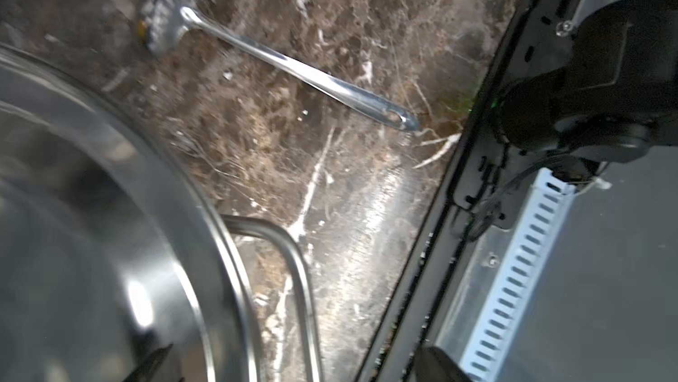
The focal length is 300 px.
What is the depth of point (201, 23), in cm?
27.6
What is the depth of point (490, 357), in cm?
30.9
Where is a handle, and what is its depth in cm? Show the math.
Position in the image: (350, 94)
Edge pixels: (182, 17), (420, 128)
Span in pixels = √((420 - 182)² + (128 - 17)²) = 263 px
Physical span ≈ 24.2 cm
Depth = focal length · physical span / span in pixels = 300 · 24.2 / 263 = 27.6 cm
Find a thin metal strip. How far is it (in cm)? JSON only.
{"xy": [549, 200], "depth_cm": 30.9}
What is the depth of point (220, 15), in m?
0.28
